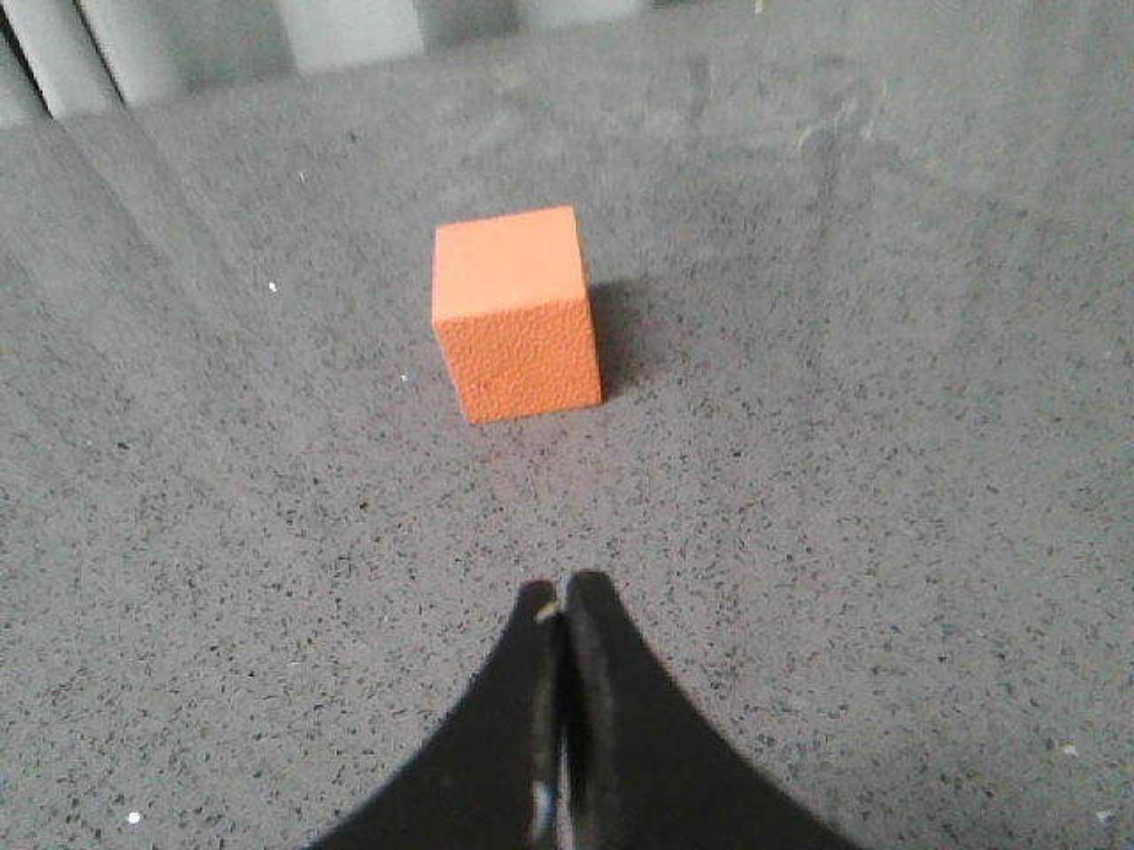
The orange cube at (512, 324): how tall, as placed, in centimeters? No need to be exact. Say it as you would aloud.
six centimetres
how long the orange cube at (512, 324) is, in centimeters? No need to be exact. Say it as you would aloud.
eight centimetres
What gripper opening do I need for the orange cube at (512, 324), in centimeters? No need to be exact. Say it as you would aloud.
six centimetres
